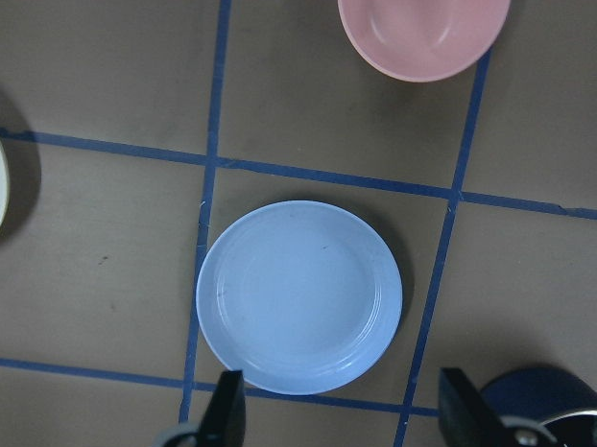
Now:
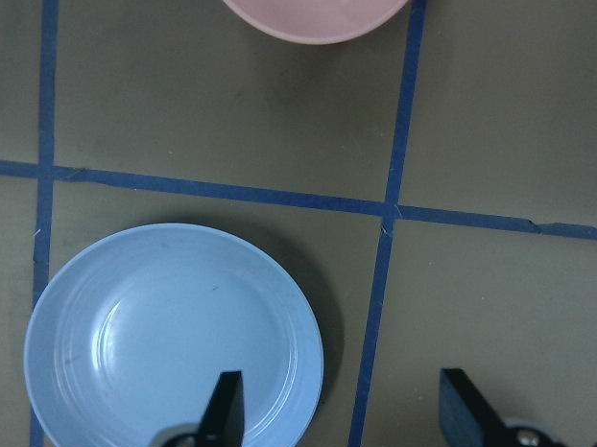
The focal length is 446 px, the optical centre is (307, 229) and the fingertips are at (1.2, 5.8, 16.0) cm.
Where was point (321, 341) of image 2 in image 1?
[401, 287]
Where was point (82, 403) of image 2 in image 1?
[227, 324]
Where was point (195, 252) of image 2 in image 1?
[312, 221]
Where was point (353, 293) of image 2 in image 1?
[423, 254]
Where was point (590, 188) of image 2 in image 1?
out of view
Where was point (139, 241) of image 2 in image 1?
[276, 212]
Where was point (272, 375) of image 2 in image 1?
[361, 310]
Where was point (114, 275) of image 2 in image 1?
[256, 235]
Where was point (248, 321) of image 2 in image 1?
[346, 271]
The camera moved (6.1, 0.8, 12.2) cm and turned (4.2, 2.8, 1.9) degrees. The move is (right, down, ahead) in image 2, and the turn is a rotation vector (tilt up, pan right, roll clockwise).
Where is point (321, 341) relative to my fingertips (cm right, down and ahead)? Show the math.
Match in image 1: (401, 287)
Lens distortion: small
Without the rotation = (401, 287) rotated by (-4.2, -2.8, -1.9) degrees = (382, 317)
Shift in x = 382 − 321 = 61 px
Pixels from centre = 382 − 307 = 75 px
Depth = (focal length × move right − pixels from centre × move ahead) / shift = (446 × 6.1 − 75 × 12.2) / 61 = (2720.6 − 915) / 61 = 1805.6 / 61 = 29.6 cm
Right of the camera = (x − centre x) × depth / focal length = (321 − 307) × 29.6 / 446 = 0.9 cm
Down from the camera = (y − centre y) × depth / focal length = (341 − 229) × 29.6 / 446 = 7.4 cm
From the fingertips = (right, down, depth) − fingertips = (0.9, 7.4, 29.6) − (1.2, 5.8, 16.0) = (-0.3, 1.6, 13.6) cm
Is that point where the fingertips would close? no
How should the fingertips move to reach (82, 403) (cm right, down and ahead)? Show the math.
Match in image 1: (227, 324)
Lens distortion: small
Without the rotation = (227, 324) rotated by (-4.2, -2.8, -1.9) degrees = (206, 363)
Shift in x = 206 − 82 = 124 px
Pixels from centre = 206 − 307 = -101 px
Depth = (focal length × move right − pixels from centre × move ahead) / shift = (446 × 6.1 − (-101) × 12.2) / 124 = (2720.6 − (-1232.2)) / 124 = 3952.8 / 124 = 31.9 cm
Right of the camera = (x − centre x) × depth / focal length = (82 − 307) × 31.9 / 446 = -16.1 cm
Down from the camera = (y − centre y) × depth / focal length = (403 − 229) × 31.9 / 446 = 12.4 cm
From the fingertips = (right, down, depth) − fingertips = (-16.1, 12.4, 31.9) − (1.2, 5.8, 16.0) = (-17.3, 6.6, 15.9) cm
Is that point where the fingertips would close? no
